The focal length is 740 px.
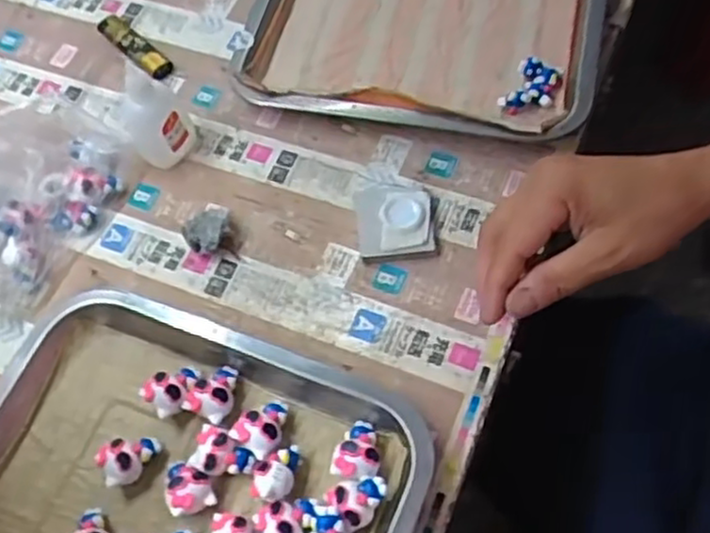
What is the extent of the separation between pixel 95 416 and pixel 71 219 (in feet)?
0.47

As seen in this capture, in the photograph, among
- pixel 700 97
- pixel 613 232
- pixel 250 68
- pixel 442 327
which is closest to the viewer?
pixel 613 232

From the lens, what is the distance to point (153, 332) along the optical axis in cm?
46.4

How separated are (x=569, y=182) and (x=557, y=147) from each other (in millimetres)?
130

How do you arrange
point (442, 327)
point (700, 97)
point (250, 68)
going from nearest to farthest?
point (442, 327), point (250, 68), point (700, 97)

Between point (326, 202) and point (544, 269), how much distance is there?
0.580 ft

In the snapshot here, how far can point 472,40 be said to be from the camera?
0.56m

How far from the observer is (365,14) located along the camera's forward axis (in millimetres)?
572

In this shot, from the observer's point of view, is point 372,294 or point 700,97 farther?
point 700,97

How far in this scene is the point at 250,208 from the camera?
1.681 feet

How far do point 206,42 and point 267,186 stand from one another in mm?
148

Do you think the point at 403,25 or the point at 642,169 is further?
the point at 403,25

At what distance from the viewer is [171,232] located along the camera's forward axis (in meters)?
0.51

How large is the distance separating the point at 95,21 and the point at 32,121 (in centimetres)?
13.7

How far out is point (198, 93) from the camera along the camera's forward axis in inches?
21.96

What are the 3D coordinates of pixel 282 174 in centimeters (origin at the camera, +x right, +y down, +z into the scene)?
(-5.1, -6.5, 52.4)

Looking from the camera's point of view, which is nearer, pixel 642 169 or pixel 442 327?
pixel 642 169

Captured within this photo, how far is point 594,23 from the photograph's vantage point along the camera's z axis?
21.37 inches

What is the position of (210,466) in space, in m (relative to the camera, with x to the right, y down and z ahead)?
(-0.081, 0.113, 0.416)

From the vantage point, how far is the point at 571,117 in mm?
488

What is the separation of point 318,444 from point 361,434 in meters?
0.03

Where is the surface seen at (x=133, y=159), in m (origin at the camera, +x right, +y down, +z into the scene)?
(-0.158, -0.076, 0.527)

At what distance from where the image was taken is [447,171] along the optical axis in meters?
0.51
